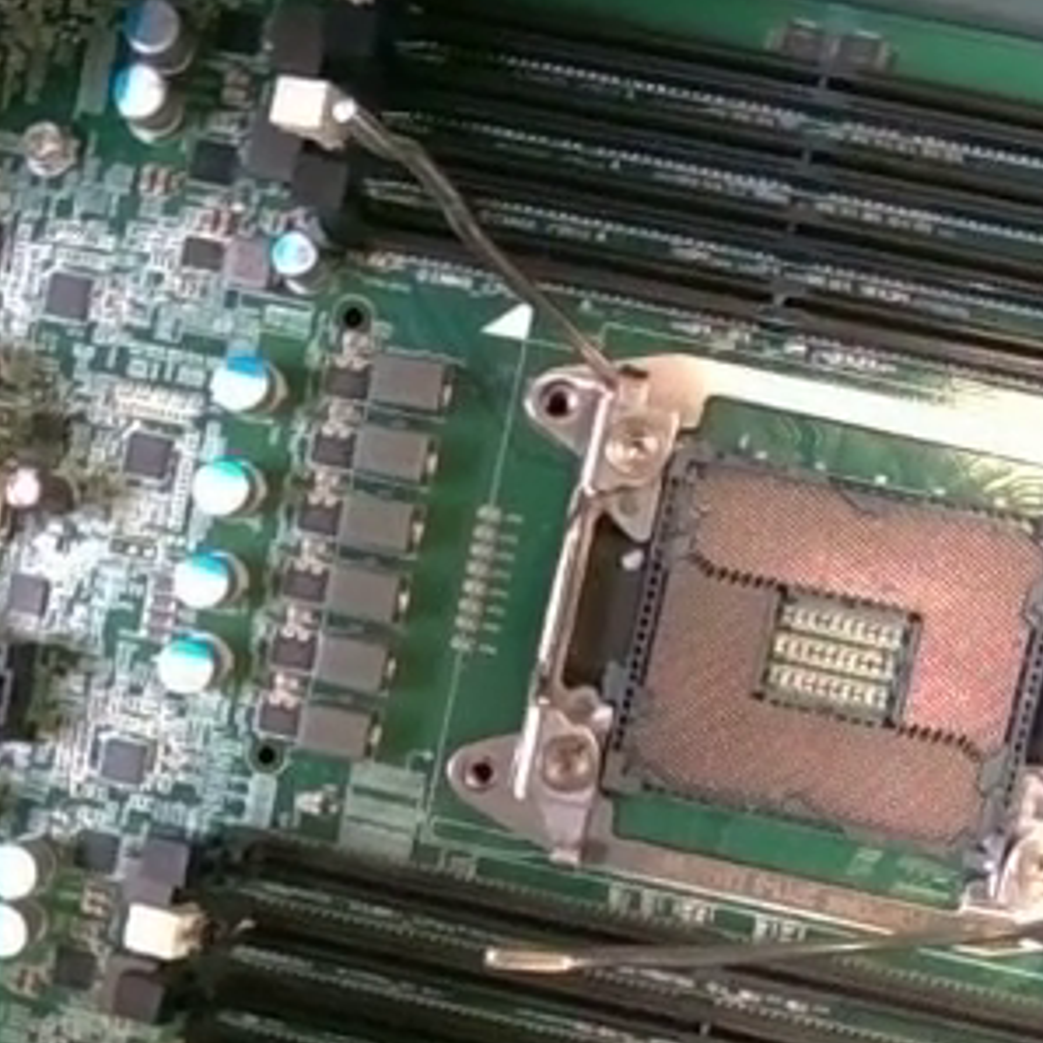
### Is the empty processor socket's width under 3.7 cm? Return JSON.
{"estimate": false}

